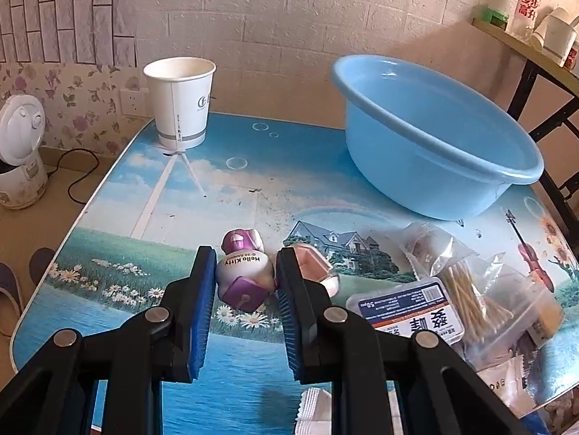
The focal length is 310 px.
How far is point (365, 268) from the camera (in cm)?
21.8
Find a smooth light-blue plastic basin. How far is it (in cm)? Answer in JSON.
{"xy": [428, 140], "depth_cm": 19.0}
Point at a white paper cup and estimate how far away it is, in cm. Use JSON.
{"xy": [179, 83], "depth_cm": 27.0}
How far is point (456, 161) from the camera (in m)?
0.18
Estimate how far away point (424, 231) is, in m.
0.21
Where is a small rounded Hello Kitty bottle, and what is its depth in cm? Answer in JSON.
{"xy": [246, 279], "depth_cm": 10.4}
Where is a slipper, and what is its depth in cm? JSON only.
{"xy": [41, 259], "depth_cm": 73.2}
